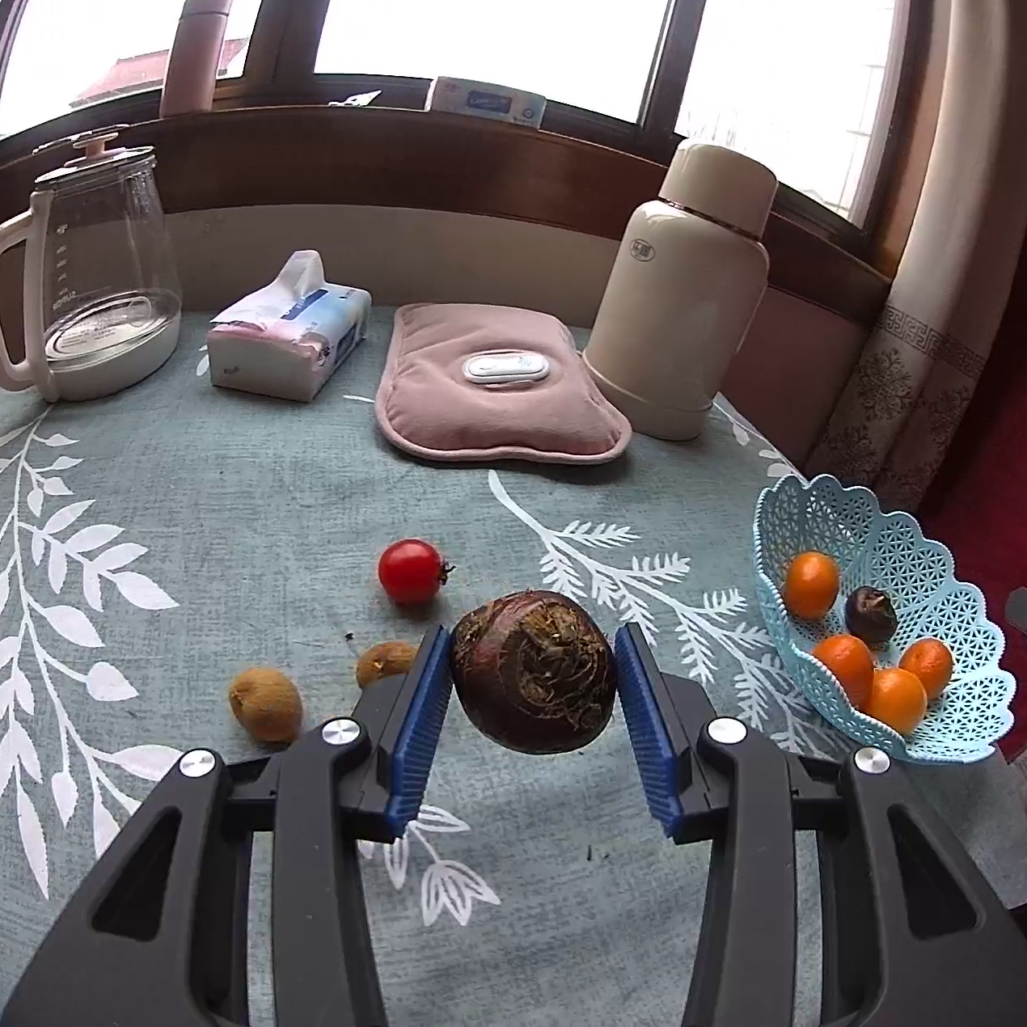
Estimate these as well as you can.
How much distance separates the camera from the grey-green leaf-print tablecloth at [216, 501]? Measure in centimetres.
About 22.8 cm.

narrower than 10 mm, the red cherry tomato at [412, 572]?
No.

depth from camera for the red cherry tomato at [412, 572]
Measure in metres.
About 0.210 m.

